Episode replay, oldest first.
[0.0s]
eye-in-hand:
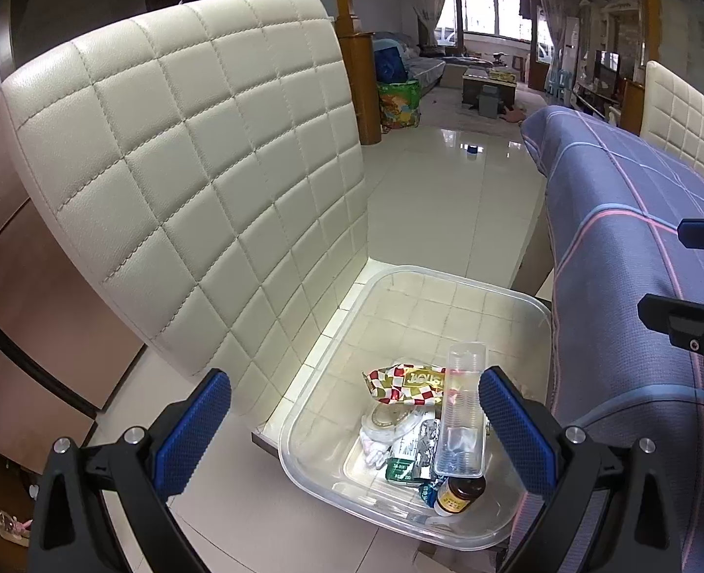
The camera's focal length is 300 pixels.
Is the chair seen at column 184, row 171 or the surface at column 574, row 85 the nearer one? Looks like the chair seen at column 184, row 171.
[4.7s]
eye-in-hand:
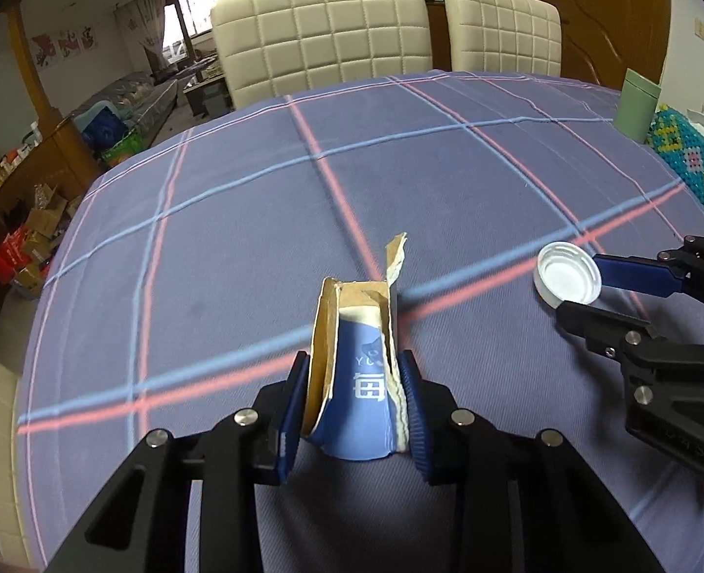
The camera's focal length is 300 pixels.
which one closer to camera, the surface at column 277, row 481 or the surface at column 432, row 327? The surface at column 277, row 481 is in front.
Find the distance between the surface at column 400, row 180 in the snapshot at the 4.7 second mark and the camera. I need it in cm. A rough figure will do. Approximately 21 centimetres.
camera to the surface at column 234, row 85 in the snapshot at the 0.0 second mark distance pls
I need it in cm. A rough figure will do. Looks like 22 centimetres.
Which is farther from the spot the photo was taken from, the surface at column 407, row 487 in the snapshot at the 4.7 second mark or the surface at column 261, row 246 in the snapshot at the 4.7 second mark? The surface at column 261, row 246 in the snapshot at the 4.7 second mark lies farther out.
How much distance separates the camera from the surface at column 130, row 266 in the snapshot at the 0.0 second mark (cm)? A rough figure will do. I'd say 17 centimetres.
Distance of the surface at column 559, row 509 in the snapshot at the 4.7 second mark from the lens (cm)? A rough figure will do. The surface at column 559, row 509 in the snapshot at the 4.7 second mark sits about 4 centimetres away.
